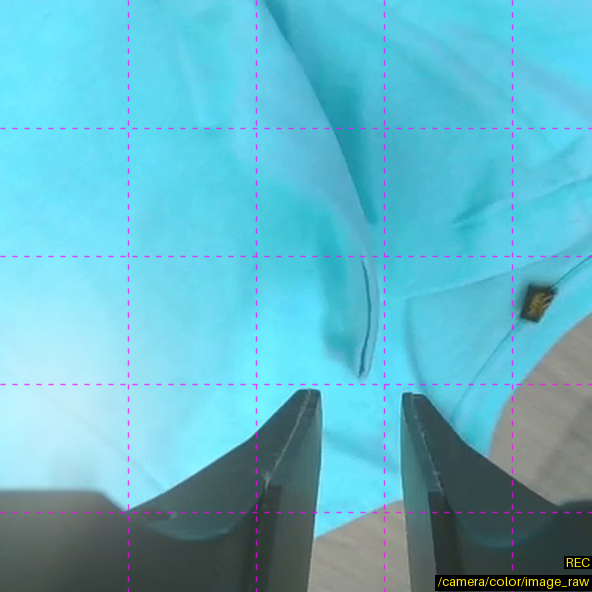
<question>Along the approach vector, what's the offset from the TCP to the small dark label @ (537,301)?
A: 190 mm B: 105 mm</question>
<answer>B</answer>
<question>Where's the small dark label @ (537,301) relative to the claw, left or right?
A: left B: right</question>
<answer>B</answer>
